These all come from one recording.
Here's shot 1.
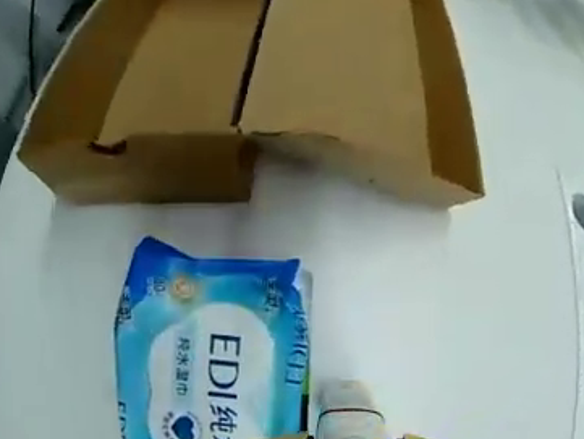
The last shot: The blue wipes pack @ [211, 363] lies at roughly 175 mm from the camera.
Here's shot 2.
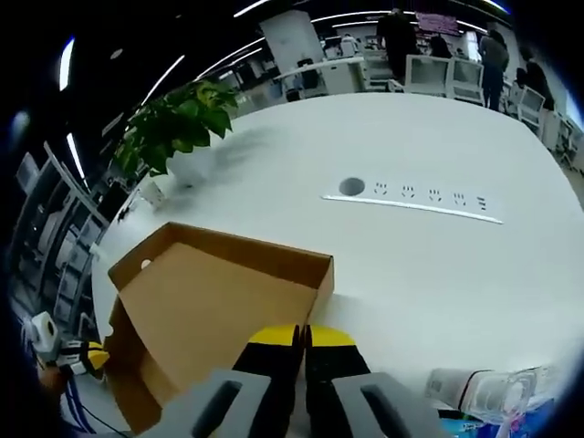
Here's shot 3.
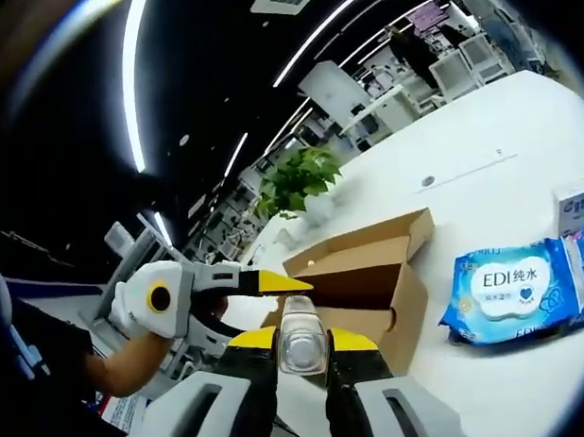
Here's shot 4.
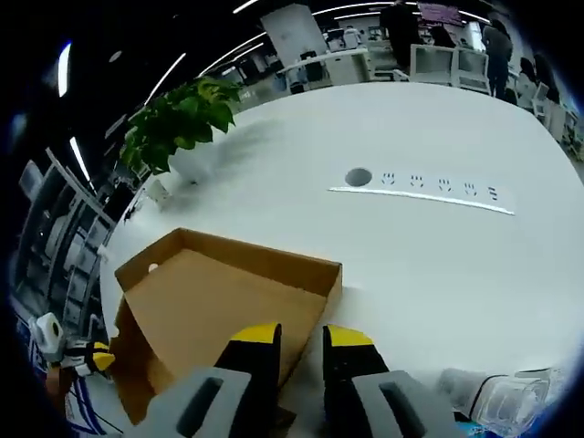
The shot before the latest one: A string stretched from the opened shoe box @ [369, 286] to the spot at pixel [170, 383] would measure 2470 mm.
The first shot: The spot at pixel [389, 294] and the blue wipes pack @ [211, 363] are 126 mm apart.
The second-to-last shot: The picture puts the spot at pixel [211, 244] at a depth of 6014 mm.
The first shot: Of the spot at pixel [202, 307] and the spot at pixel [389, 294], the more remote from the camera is the spot at pixel [389, 294].
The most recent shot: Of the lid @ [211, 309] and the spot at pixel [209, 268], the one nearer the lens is the lid @ [211, 309].
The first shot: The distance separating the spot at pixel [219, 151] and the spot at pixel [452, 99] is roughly 184 mm.
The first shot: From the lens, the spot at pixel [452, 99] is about 240 mm away.
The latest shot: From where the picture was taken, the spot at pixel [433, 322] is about 137 mm away.
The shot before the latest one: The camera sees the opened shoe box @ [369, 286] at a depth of 279 mm.
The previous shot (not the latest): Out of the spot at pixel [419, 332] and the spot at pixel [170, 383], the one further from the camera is the spot at pixel [170, 383].
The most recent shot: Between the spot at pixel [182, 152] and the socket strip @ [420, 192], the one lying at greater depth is the spot at pixel [182, 152].
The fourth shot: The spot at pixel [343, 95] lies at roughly 516 mm from the camera.
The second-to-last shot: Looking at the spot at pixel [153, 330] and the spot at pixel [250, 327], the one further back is the spot at pixel [250, 327].
